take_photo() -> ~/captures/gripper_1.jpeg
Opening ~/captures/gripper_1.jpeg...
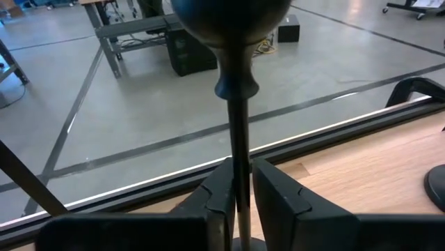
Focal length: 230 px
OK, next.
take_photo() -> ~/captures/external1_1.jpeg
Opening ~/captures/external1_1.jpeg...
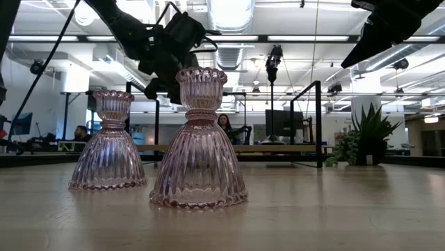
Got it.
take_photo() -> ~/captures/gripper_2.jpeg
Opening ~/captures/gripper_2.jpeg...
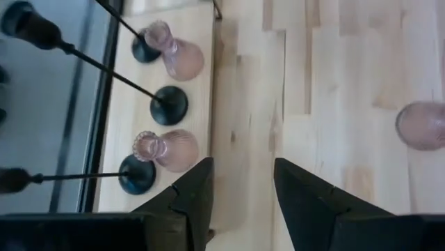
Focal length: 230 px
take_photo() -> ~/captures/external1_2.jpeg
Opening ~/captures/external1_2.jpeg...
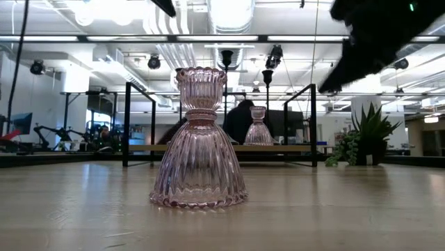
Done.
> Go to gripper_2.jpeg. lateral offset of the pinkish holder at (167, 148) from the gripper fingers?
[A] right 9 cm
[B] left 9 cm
[B]
